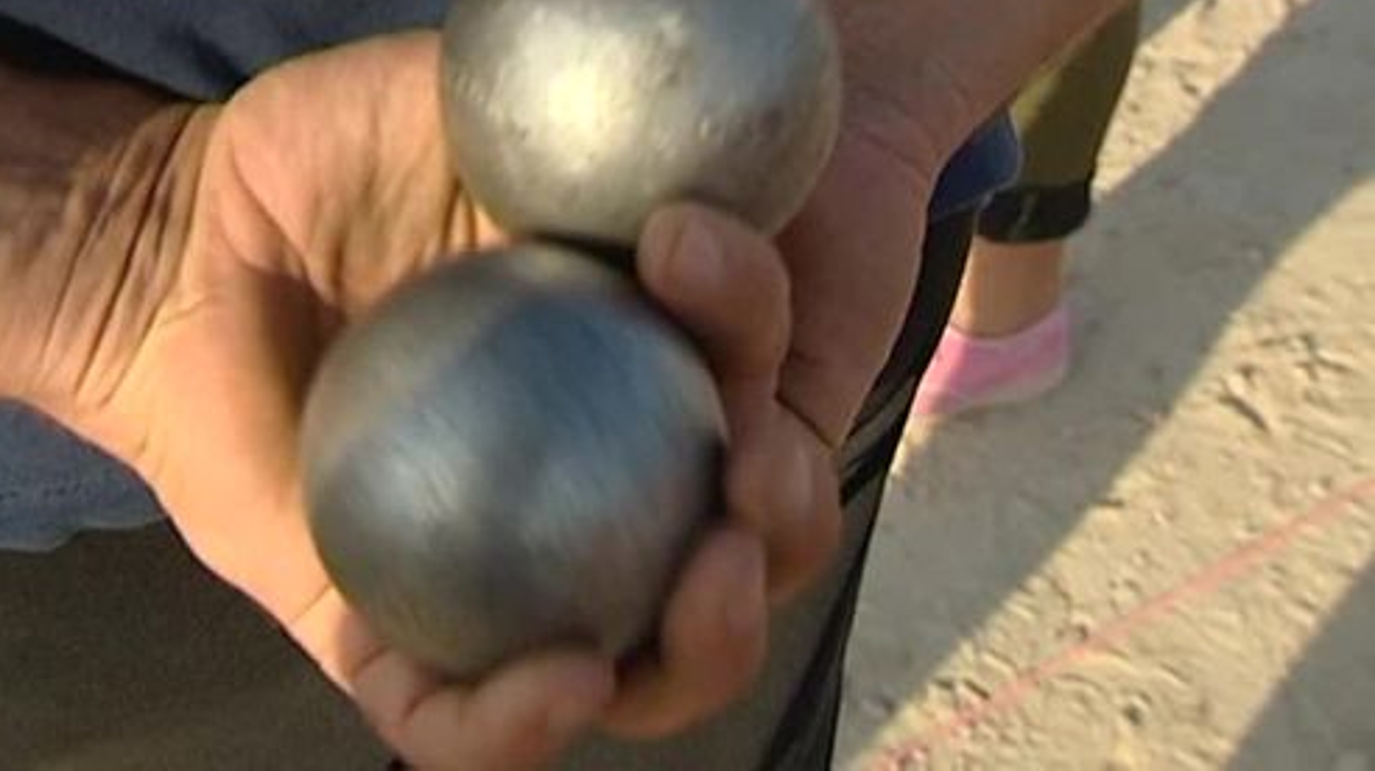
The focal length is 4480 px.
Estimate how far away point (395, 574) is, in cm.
78.1
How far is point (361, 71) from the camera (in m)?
0.835
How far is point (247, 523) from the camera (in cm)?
82.7
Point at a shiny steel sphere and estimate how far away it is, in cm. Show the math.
Pixel: (510, 462)
Edge pixels: (364, 613), (649, 305)
Span in pixels = sqrt((649 - 364)^2 + (613 - 305)^2) = 420 px
Physical span: about 7.3 cm
Distance = focal length * physical span / span in pixels = 4480 * 7.3 / 420 = 77.9 cm
